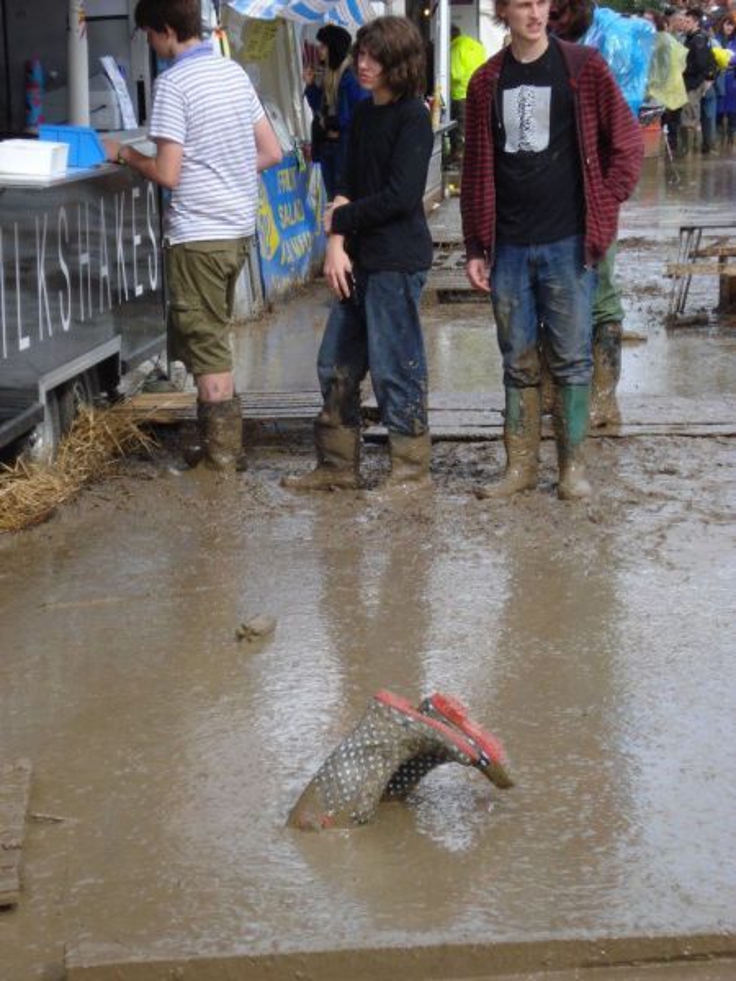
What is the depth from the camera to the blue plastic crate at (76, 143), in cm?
747.3
